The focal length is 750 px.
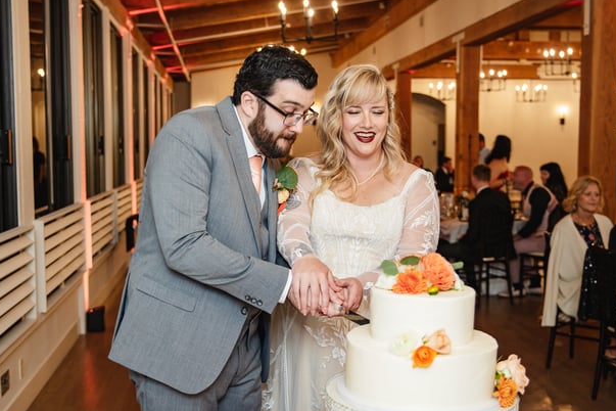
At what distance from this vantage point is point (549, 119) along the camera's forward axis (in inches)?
804

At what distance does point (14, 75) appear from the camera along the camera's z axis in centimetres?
475

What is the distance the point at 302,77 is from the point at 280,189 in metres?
0.49

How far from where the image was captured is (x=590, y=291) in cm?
518

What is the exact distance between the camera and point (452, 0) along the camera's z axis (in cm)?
1138

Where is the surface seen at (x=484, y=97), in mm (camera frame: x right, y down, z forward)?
(4754, -2898, 20263)

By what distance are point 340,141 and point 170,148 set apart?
835 mm

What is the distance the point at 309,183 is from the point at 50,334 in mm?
3676

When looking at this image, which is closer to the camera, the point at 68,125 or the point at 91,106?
the point at 68,125

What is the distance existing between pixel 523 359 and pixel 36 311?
3752mm

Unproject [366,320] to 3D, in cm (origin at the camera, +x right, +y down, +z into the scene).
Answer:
(21, 42, 276)

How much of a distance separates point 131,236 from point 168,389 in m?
7.69

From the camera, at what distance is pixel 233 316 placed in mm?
2334

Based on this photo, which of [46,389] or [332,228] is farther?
[46,389]

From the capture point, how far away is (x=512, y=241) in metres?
8.56

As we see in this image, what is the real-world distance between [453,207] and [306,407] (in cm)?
704

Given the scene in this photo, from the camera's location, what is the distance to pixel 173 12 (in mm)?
13504

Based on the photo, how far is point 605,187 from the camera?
23.6 feet

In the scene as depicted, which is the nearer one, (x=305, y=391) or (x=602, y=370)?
(x=305, y=391)

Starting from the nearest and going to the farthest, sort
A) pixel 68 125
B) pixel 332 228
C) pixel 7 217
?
pixel 332 228 < pixel 7 217 < pixel 68 125

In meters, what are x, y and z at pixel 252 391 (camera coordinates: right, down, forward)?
(-0.19, 0.65, 2.62)

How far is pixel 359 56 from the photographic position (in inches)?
738

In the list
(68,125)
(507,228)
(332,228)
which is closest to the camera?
(332,228)
